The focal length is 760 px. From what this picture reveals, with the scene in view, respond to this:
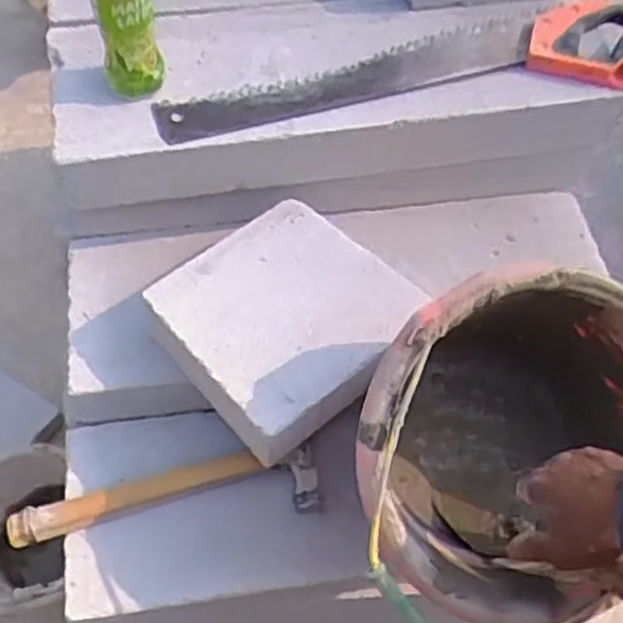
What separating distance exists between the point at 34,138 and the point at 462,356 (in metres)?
1.648

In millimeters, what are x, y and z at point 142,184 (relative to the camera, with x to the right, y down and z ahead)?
(-174, -132, 777)

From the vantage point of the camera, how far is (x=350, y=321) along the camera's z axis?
2.391ft

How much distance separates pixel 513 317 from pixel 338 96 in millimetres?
288

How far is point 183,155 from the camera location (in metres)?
0.751

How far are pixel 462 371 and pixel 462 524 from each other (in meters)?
0.155

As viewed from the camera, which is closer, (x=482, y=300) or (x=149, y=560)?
(x=482, y=300)

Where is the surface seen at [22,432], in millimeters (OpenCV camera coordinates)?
(-568, 238, 1467)

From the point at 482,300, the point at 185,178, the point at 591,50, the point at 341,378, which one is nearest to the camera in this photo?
the point at 482,300

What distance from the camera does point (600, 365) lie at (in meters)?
0.758

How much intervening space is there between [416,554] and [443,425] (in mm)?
198

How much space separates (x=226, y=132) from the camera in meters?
0.746

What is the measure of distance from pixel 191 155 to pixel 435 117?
0.255 m

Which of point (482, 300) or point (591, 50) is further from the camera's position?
point (591, 50)

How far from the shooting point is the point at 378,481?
590mm

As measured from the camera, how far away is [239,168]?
78.2 centimetres

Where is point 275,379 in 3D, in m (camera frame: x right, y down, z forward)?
(-0.034, 0.063, 0.697)

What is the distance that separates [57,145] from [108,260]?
0.571 feet

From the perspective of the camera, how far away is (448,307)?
23.84 inches

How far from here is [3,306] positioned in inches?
69.47

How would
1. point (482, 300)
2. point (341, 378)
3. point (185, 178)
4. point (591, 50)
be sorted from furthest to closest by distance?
point (591, 50) > point (185, 178) > point (341, 378) > point (482, 300)

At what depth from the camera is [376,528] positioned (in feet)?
1.947
